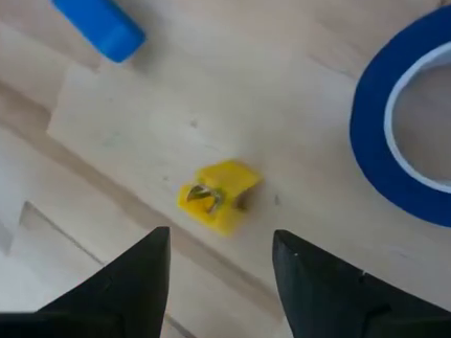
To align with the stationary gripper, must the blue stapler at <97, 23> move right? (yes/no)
Yes.
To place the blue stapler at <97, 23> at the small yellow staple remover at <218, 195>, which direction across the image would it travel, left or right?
Right.
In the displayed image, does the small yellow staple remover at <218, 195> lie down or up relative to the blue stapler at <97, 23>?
Down.
